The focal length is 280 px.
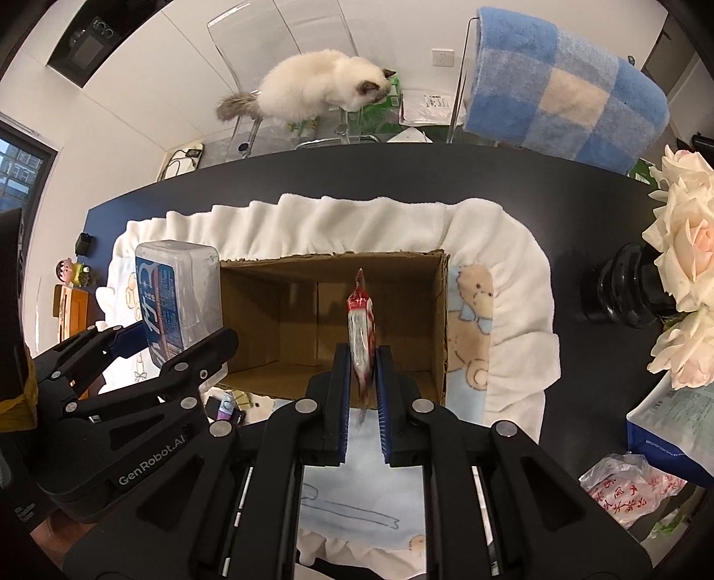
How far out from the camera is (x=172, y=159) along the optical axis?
4.753ft

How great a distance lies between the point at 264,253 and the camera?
357 mm

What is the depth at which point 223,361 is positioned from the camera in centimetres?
13.5

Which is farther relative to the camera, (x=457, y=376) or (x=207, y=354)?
(x=457, y=376)

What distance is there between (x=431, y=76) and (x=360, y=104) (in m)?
0.543

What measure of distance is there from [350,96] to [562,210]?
1.977 feet

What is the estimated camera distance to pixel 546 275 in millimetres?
273

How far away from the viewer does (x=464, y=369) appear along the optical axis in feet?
0.917

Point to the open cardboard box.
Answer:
[330,277]

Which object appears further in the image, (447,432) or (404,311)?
(404,311)

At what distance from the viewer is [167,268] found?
0.112 meters

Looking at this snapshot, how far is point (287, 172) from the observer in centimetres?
38.3

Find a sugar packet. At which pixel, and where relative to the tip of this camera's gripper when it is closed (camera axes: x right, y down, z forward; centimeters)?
(362, 330), offset (0.1, -1.6, -1.6)

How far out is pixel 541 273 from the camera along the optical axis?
0.274 meters

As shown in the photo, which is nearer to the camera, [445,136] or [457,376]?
[457,376]

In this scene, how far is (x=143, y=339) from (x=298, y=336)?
0.202 metres

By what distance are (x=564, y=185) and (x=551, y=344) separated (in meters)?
0.227

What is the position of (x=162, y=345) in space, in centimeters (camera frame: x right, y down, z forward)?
(-11.4, 3.7, 12.8)

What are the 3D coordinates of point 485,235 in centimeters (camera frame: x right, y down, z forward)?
(14.5, -5.3, 28.6)
